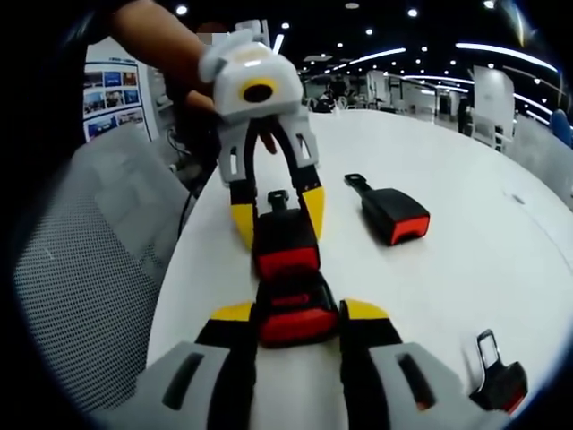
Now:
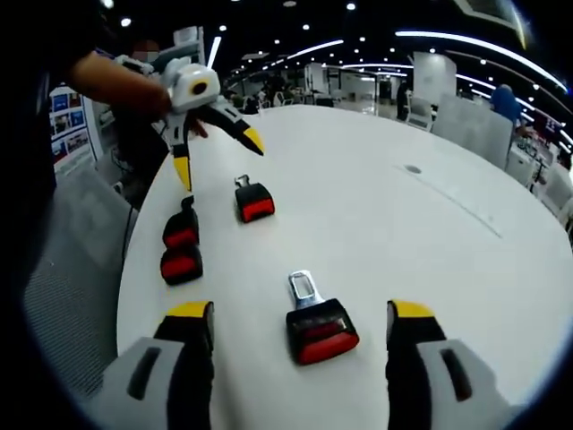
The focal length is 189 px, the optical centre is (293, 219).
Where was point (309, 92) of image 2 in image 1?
[372, 100]
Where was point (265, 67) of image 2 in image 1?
[327, 71]
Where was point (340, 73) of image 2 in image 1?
[401, 83]
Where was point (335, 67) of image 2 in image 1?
[396, 77]
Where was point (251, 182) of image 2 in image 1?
[369, 185]
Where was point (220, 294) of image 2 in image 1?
hidden
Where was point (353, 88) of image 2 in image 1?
[413, 100]
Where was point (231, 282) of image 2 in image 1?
hidden
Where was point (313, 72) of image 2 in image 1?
[376, 79]
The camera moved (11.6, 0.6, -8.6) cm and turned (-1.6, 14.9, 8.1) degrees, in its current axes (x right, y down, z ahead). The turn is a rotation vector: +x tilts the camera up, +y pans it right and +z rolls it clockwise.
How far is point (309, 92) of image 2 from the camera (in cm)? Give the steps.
Same point in image 1: (372, 100)
Lens distortion: too large to triangulate
Depth by eye ≈ 432.8 cm
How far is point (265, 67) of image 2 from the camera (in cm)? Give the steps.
Same point in image 1: (327, 71)
Lens distortion: too large to triangulate
Depth by eye ≈ 451.7 cm
